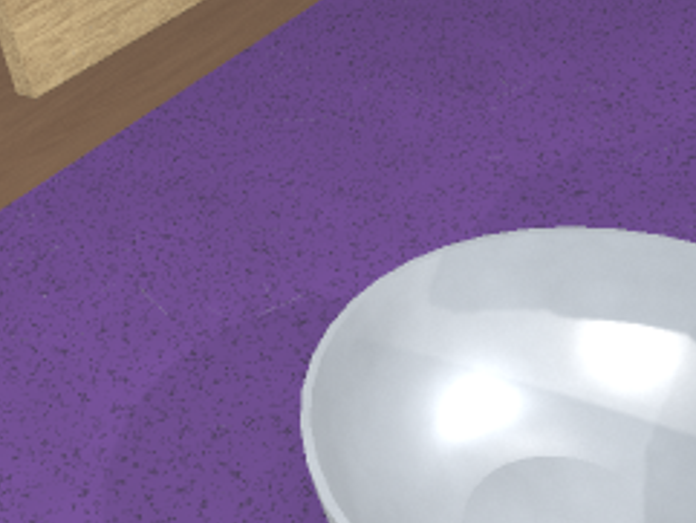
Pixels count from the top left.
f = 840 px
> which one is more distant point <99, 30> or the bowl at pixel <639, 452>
Farther: point <99, 30>
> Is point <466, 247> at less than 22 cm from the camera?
No
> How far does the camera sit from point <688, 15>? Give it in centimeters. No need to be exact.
Roughly 60 cm.
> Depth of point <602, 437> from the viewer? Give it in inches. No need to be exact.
It's 13 in away.
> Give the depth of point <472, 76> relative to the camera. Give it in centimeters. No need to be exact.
56 cm from the camera.
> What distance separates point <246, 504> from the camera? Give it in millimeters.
It's about 306 mm away.
